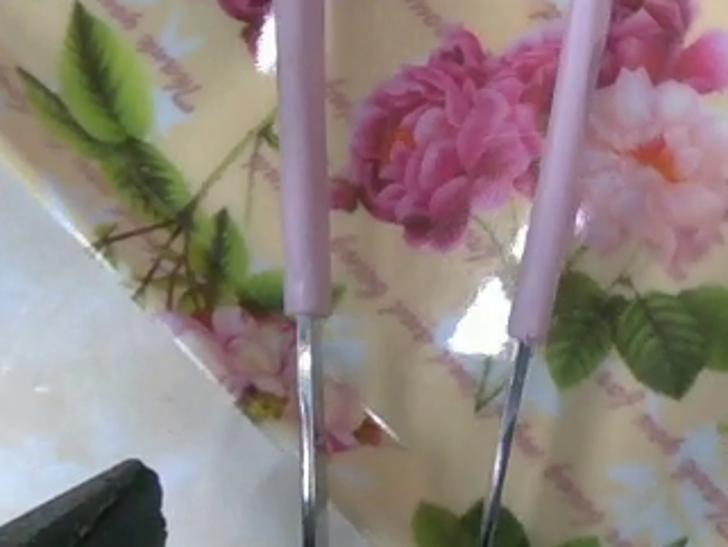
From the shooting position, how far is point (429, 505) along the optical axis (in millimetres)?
160

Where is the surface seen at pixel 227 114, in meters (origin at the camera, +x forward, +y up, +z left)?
(0.174, 0.027, 0.023)

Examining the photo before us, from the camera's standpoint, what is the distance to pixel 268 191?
0.172 m

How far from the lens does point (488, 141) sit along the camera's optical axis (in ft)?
0.536

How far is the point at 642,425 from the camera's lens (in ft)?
0.512

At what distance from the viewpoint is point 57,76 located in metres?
0.182

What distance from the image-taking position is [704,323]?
0.507ft

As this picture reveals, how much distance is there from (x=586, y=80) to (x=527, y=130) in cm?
1.2

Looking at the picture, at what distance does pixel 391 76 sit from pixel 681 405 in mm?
73

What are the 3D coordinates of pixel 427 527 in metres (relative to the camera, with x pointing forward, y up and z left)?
(0.156, -0.041, -0.010)

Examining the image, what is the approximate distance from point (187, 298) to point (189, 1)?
5.2cm

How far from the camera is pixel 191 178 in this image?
0.175 metres

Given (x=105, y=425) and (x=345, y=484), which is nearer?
(x=345, y=484)

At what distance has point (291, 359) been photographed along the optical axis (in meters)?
0.168

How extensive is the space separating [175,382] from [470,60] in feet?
0.248

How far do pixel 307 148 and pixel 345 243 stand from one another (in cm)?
1.7

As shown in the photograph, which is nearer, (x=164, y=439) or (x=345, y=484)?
(x=345, y=484)

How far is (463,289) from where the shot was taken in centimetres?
16.3

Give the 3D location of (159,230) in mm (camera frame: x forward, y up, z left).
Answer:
(172, 7, 34)
